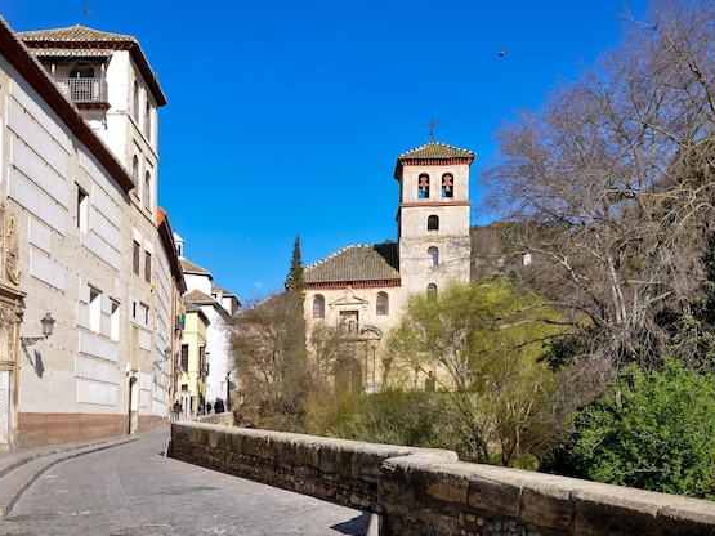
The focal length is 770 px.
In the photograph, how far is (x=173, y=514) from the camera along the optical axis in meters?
9.22

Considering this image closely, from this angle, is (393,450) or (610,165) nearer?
(393,450)

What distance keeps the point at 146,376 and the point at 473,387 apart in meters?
16.3

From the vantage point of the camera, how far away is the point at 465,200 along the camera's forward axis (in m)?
54.6

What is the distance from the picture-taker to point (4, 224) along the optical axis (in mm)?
17427

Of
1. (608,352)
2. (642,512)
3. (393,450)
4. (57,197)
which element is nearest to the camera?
(642,512)

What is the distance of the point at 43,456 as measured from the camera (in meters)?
17.4

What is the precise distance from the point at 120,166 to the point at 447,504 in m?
24.5

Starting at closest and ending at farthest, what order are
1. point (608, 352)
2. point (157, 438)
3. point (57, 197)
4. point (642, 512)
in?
point (642, 512), point (608, 352), point (57, 197), point (157, 438)

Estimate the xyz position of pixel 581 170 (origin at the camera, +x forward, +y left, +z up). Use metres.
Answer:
(15.38, -4.49, 1.95)

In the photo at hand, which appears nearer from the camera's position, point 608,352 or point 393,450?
point 393,450

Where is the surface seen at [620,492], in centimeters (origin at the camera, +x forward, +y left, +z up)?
(458, -157, -134)

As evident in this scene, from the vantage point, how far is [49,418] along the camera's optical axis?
68.6ft

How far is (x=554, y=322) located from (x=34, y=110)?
14.0 m

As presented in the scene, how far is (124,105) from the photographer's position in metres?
31.3

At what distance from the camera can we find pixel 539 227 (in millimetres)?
16415

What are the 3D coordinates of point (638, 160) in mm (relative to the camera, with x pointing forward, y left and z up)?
(15087, -5517, 2113)

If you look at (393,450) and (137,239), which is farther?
(137,239)

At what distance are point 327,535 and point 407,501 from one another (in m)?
1.40

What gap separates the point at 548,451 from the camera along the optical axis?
18.6 m

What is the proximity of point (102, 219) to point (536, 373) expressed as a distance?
15421mm

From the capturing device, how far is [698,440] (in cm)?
944

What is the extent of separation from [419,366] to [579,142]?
1428 cm
